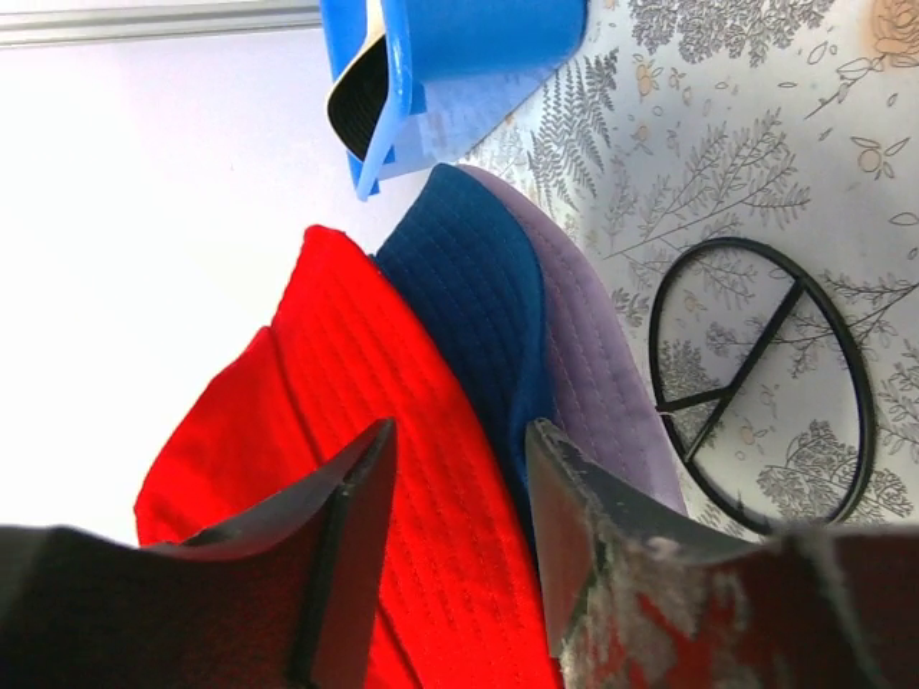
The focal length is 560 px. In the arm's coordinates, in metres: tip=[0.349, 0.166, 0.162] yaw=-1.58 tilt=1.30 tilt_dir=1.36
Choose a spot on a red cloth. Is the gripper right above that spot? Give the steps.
Red cloth: pixel (470, 609)
Where the gripper would land: (914, 327)
Error right in the picture: about 0.037 m (measured in the arm's xy plane; from this camera angle, the point appears left of the landing spot)
Error up in the picture: about -0.027 m
Picture right, in the arm's axes = (cos(yaw), sin(yaw)) = (cos(-1.58), sin(-1.58)) = (-0.009, -1.000)
Picture up, in the arm's axes = (-sin(yaw), cos(yaw)) = (1.000, -0.009)
Move = error right * picture right + error up * picture up = 0.037 * (-0.009, -1.000) + (-0.027) * (1.000, -0.009) = (-0.027, -0.037) m
Goal = tip + move = (0.349, 0.166) + (-0.027, -0.037) = (0.322, 0.129) m
Length of the move = sqrt((-0.027)^2 + (-0.037)^2) = 0.046 m
Lined up (within 0.02 m)? 0.046 >= 0.02, so no
